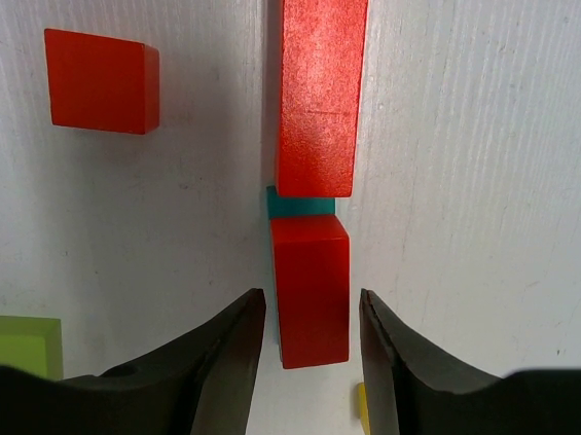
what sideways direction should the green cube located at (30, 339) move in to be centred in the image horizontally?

right

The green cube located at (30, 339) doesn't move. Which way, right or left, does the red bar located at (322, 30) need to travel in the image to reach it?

left

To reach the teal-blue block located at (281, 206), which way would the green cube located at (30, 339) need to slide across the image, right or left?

right

